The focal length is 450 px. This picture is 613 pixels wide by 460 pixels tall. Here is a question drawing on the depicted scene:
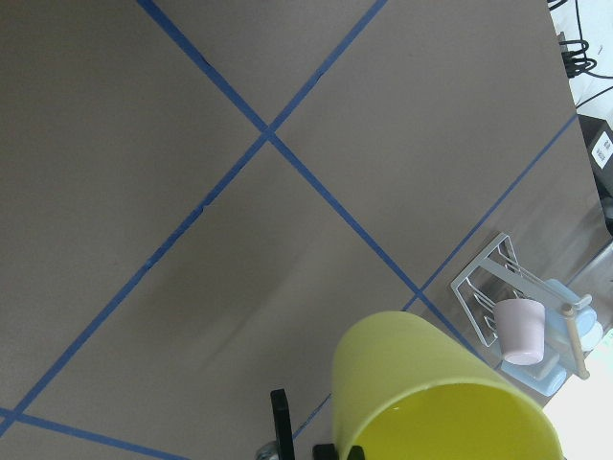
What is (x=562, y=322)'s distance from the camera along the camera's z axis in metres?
0.691

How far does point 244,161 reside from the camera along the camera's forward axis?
0.473m

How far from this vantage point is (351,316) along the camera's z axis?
66.2cm

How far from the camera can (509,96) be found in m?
0.637

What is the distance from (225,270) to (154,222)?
10.4 centimetres

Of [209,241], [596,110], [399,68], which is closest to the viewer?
[209,241]

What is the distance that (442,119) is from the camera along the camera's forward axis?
59.1 centimetres

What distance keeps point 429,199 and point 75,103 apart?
46.4 cm

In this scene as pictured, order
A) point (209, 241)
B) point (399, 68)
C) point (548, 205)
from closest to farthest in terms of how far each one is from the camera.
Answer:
1. point (209, 241)
2. point (399, 68)
3. point (548, 205)

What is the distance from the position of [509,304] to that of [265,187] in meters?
0.442

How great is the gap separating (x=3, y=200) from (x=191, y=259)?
0.181 meters

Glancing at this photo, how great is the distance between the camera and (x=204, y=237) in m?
0.486

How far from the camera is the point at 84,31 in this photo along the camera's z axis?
1.164 feet

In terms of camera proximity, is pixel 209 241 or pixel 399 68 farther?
pixel 399 68

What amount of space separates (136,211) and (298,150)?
0.604 feet

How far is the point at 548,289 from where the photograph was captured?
70.3 centimetres

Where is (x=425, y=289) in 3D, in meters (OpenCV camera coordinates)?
(0.194, 0.094, 0.729)

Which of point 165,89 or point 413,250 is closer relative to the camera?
point 165,89

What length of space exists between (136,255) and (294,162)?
19.6cm

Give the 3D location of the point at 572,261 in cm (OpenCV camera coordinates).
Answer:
(56.6, 6.1, 94.9)

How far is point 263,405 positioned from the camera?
0.646 meters

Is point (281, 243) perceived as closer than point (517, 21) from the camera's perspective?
Yes

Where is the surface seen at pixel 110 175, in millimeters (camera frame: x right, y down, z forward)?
(-181, -52, 411)
